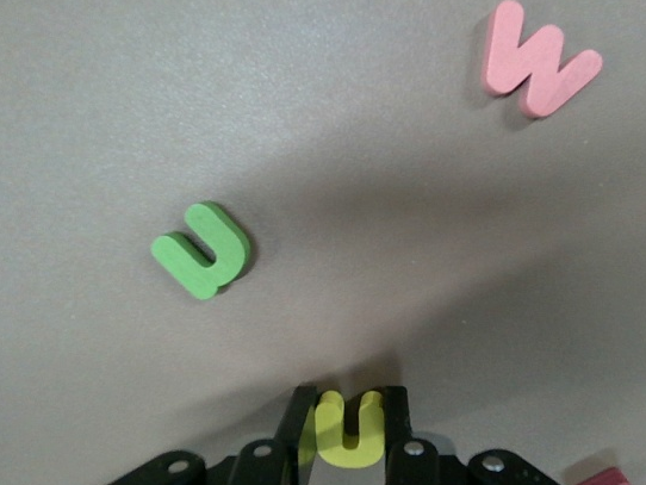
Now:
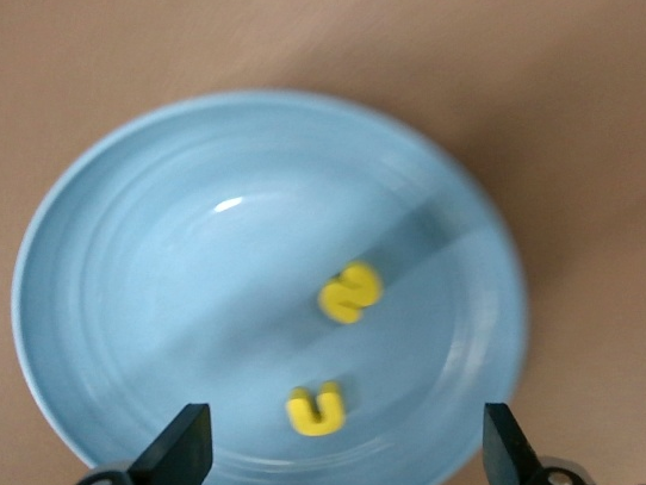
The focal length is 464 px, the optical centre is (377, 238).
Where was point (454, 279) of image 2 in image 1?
out of view
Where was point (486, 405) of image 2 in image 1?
on the gripper
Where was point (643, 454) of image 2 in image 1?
out of view
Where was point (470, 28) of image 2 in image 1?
out of view
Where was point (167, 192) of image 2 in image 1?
out of view
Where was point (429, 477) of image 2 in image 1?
out of view
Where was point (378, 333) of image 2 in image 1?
out of view
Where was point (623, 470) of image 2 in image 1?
out of view
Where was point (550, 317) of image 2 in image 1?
out of view
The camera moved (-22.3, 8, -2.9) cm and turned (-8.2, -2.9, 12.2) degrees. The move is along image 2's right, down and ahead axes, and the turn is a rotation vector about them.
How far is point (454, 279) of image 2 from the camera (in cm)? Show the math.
Same point in image 1: out of view, so can't triangulate
Depth ~ 19.1 cm
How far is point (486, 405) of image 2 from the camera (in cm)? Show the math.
Same point in image 1: it moves with the camera, so can't triangulate
Depth ~ 14.5 cm
